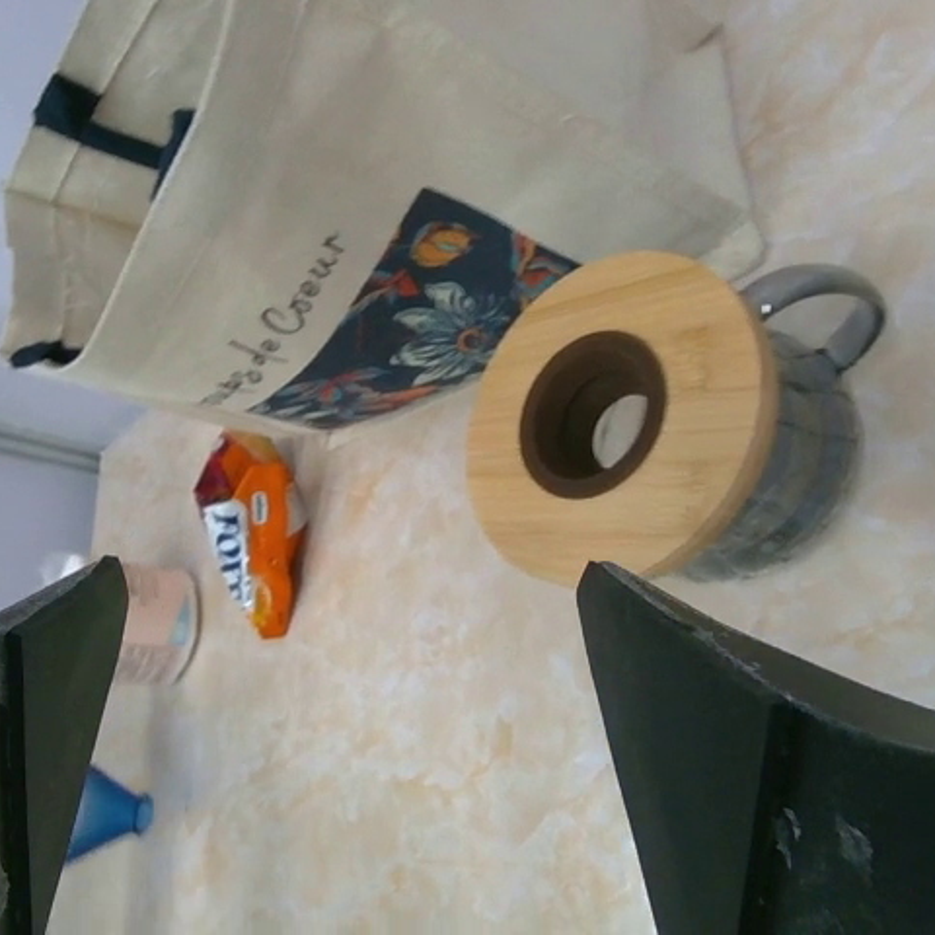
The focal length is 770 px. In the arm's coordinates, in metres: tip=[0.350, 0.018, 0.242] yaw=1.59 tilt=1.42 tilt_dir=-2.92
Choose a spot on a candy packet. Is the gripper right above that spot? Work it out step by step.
Candy packet: pixel (248, 501)
Where the gripper would land: (843, 696)
Offset right in the image ≈ -0.326 m
Offset up in the image ≈ 0.168 m
Image right, in the arm's axes = (cos(yaw), sin(yaw)) = (cos(1.59), sin(1.59)) = (-0.019, 1.000)
Image up, in the arm's axes = (-sin(yaw), cos(yaw)) = (-1.000, -0.019)
Move = offset right * image right + offset up * image up = -0.326 * (-0.019, 1.000) + 0.168 * (-1.000, -0.019) = (-0.162, -0.329) m
Goal = tip + move = (0.350, 0.018) + (-0.162, -0.329) = (0.188, -0.311) m
Length of the move = sqrt((-0.162)^2 + (-0.329)^2) = 0.367 m
Lined up (within 0.02 m)? 0.367 >= 0.02, so no
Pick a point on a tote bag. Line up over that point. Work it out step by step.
Tote bag: pixel (287, 213)
Where the gripper would land: (843, 696)
Offset right in the image ≈ -0.071 m
Offset up in the image ≈ 0.161 m
Image right, in the arm's axes = (cos(yaw), sin(yaw)) = (cos(1.59), sin(1.59)) = (-0.019, 1.000)
Image up, in the arm's axes = (-sin(yaw), cos(yaw)) = (-1.000, -0.019)
Move = offset right * image right + offset up * image up = -0.071 * (-0.019, 1.000) + 0.161 * (-1.000, -0.019) = (-0.160, -0.074) m
Goal = tip + move = (0.350, 0.018) + (-0.160, -0.074) = (0.190, -0.056) m
Length of the move = sqrt((-0.160)^2 + (-0.074)^2) = 0.176 m
Lined up before the move (within 0.02 m)? 0.176 >= 0.02, so no
